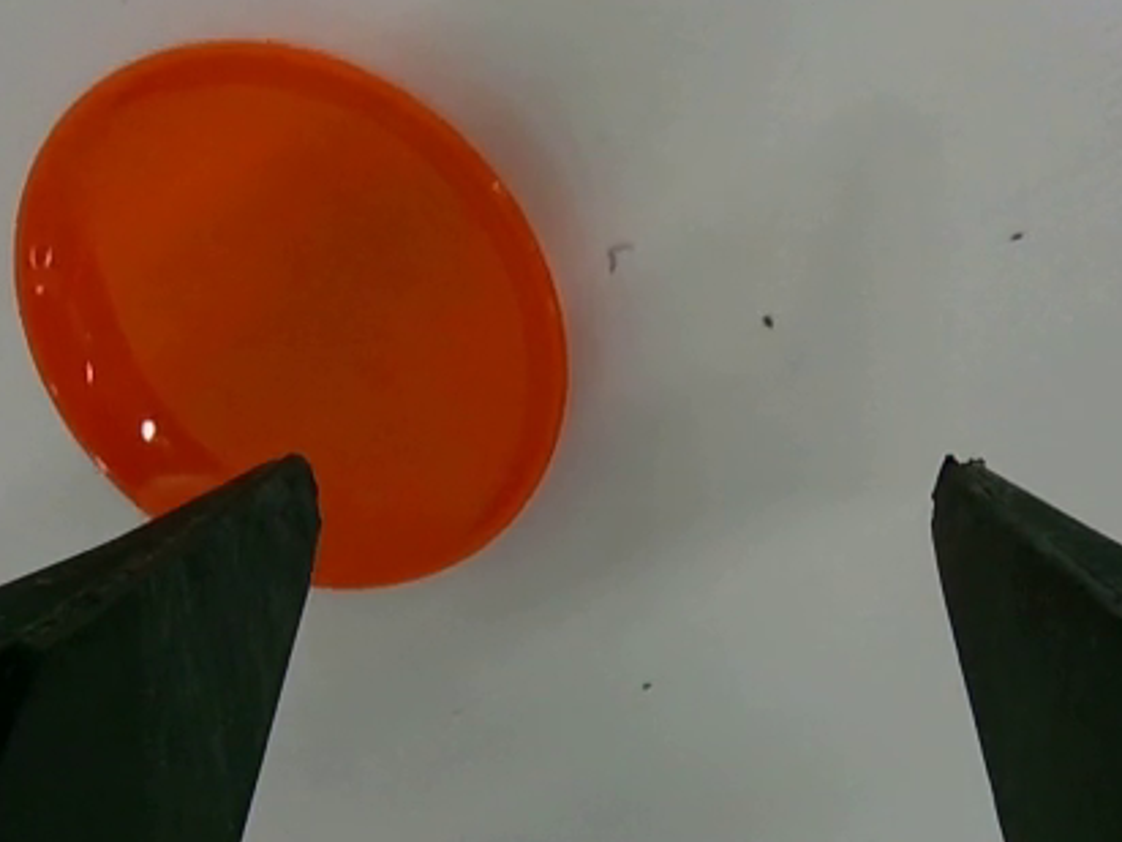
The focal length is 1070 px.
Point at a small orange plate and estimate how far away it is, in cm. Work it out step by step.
Pixel: (273, 260)
Edges: (24, 194), (559, 418)
Size in pixels = √((559 − 24)² + (418 − 194)²) = 580 px
Real size ≈ 14.8 cm
Depth = focal length × real size / size in pixels = 1070 × 14.8 / 580 = 27.3 cm
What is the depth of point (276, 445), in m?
0.297
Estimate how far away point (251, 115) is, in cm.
25.9
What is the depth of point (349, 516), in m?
0.299
